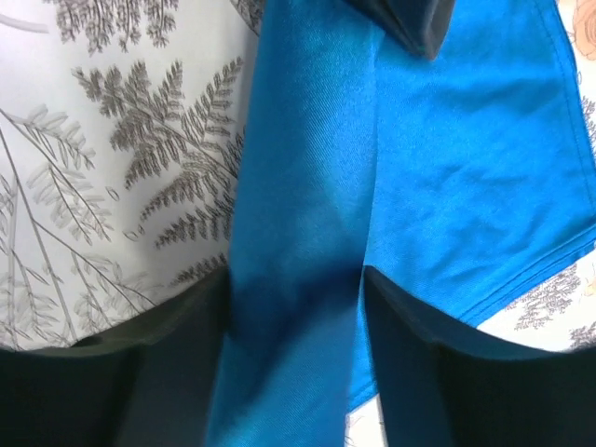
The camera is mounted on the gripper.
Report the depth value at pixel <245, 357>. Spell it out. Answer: Fourteen centimetres
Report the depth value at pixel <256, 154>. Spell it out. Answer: Twelve centimetres
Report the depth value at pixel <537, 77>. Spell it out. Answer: Sixteen centimetres
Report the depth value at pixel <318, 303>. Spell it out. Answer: Fourteen centimetres
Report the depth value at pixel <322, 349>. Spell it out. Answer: Fourteen centimetres
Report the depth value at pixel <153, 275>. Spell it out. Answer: Fifteen centimetres
